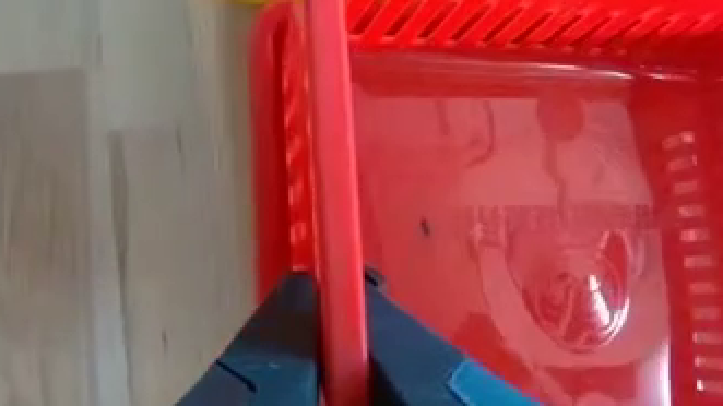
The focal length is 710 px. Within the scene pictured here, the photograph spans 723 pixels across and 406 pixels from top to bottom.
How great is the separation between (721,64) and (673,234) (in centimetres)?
4.5

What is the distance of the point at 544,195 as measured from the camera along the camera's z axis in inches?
6.88

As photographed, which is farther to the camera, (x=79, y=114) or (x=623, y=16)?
(x=79, y=114)

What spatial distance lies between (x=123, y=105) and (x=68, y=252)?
0.055 meters

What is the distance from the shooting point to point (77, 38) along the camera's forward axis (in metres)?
0.235

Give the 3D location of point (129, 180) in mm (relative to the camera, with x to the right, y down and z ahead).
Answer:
(-81, -8, 240)

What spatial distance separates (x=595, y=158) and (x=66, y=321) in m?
0.175

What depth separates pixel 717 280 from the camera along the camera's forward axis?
0.187m

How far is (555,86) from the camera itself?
0.585 ft

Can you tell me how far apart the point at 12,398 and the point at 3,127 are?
0.094m

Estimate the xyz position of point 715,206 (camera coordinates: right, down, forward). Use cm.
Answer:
(8.6, 0.1, 18.9)

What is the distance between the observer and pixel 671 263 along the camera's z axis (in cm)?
18.4

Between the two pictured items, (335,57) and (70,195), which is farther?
(70,195)

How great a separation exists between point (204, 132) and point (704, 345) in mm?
162

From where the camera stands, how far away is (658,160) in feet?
0.608

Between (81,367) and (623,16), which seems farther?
(81,367)

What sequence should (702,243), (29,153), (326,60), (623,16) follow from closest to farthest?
1. (326,60)
2. (623,16)
3. (702,243)
4. (29,153)

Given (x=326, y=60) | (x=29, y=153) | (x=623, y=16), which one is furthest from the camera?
(x=29, y=153)

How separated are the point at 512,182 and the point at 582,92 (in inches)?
1.16

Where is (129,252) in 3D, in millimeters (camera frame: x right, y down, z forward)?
(-81, 17, 240)

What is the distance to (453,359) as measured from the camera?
0.257ft

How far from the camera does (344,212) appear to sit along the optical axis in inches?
3.37

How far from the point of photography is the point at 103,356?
23.8cm
